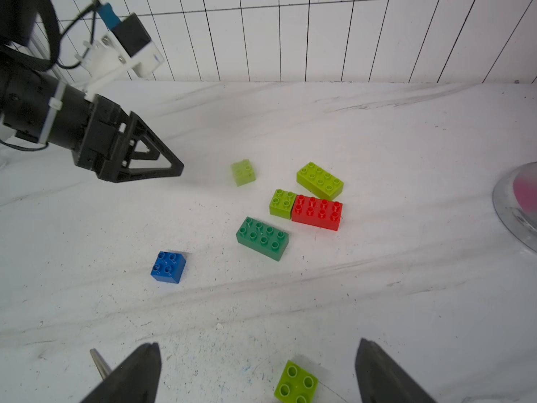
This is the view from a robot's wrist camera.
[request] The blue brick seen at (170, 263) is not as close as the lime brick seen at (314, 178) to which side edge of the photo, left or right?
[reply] right
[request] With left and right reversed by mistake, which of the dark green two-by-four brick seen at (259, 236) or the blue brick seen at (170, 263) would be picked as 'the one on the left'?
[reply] the dark green two-by-four brick
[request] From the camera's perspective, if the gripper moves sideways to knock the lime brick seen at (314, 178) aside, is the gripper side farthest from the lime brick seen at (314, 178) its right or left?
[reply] left
